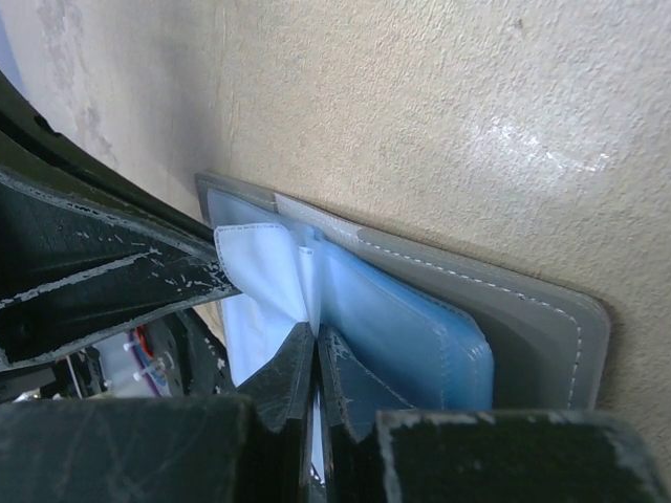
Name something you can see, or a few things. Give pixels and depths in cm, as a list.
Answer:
- dark grey folding card holder (542, 315): 8.7 cm

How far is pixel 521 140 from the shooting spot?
0.265ft

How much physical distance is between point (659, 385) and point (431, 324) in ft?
0.135

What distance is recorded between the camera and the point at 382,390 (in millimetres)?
86

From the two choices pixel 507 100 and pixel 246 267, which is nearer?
pixel 507 100

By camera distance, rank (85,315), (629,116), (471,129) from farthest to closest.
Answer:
(85,315) → (471,129) → (629,116)

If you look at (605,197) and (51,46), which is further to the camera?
(51,46)

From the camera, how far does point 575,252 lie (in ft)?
0.264

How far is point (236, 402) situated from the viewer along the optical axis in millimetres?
34

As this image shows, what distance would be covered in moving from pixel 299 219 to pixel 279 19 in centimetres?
5.6

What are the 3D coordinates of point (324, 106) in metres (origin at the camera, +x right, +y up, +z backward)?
(-0.003, 0.037, -0.117)

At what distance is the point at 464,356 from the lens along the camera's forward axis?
0.093 meters

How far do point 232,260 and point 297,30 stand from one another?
0.242 ft

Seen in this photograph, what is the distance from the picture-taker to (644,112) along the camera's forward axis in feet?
0.216

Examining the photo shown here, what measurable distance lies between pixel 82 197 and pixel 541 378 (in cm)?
12.8

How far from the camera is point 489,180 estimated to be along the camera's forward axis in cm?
8.8

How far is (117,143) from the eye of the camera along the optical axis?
0.265 m

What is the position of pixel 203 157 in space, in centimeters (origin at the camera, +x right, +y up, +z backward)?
(-5.3, 3.8, -18.2)
